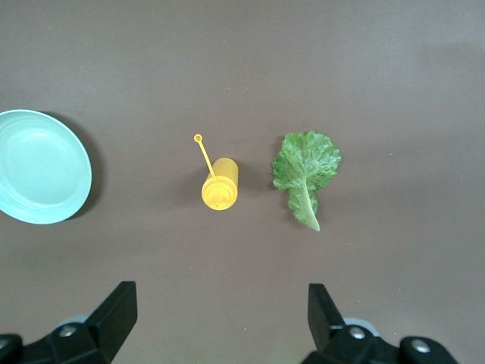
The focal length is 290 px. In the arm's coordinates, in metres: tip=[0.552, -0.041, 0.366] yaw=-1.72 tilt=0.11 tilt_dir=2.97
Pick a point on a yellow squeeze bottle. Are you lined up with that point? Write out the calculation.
Yellow squeeze bottle: pixel (220, 189)
Going straight down, the gripper lands at: (234, 190)
Error right in the picture ≈ -0.018 m
Error up in the picture ≈ 0.004 m
Picture right, in the arm's axes = (cos(yaw), sin(yaw)) = (cos(-1.72), sin(-1.72)) = (-0.149, -0.989)
Picture up, in the arm's axes = (-sin(yaw), cos(yaw)) = (0.989, -0.149)
Move = error right × picture right + error up × picture up = -0.018 × (-0.149, -0.989) + 0.004 × (0.989, -0.149) = (0.007, 0.017) m
Goal = tip + move = (0.552, -0.041) + (0.007, 0.017) = (0.559, -0.024) m
Distance to move = √(0.007² + 0.017²) = 0.018 m
Lined up (within 0.02 m)? 0.018 < 0.02, so yes
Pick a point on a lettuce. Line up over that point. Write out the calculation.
Lettuce: pixel (307, 161)
Going straight down, the gripper lands at: (234, 190)
Error right in the picture ≈ 0.122 m
Error up in the picture ≈ 0.017 m
Picture right, in the arm's axes = (cos(yaw), sin(yaw)) = (cos(-1.72), sin(-1.72)) = (-0.149, -0.989)
Picture up, in the arm's axes = (-sin(yaw), cos(yaw)) = (0.989, -0.149)
Move = error right × picture right + error up × picture up = 0.122 × (-0.149, -0.989) + 0.017 × (0.989, -0.149) = (-0.001, -0.123) m
Goal = tip + move = (0.552, -0.041) + (-0.001, -0.123) = (0.551, -0.164) m
Distance to move = √((-0.001)² + (-0.123)²) = 0.123 m
Lined up already (within 0.02 m)? 0.123 ≥ 0.02, so no
